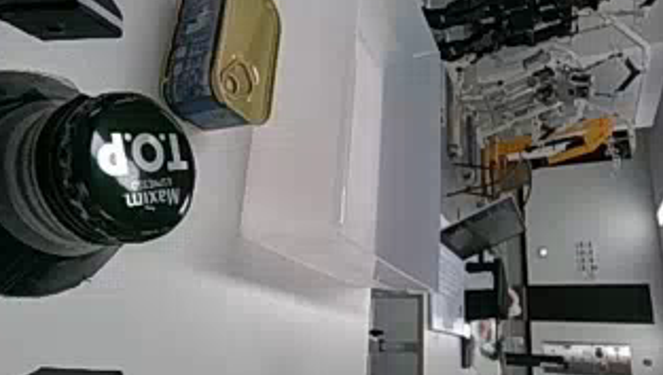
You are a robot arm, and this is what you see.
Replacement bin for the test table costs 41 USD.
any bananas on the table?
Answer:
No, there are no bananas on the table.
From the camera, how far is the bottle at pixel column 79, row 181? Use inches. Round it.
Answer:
around 3 in
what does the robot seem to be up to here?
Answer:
Probably tabletop pick-and-place
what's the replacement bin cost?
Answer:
The replacement bin costs 41 USD.
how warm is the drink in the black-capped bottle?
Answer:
Can't tell its temperature from a photo.
